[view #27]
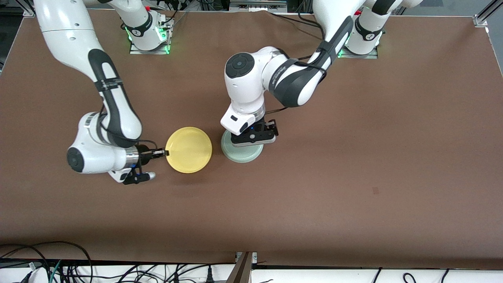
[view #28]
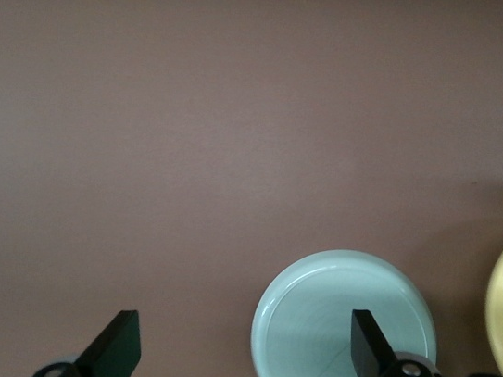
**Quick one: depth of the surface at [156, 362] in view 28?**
14.7 in

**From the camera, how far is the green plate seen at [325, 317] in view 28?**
13.1 in

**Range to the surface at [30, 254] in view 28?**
15.9 in

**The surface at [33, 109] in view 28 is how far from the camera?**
16.4 in

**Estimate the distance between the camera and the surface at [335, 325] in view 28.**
13.0 in

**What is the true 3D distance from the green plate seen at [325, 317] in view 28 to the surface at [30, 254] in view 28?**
12.7 in

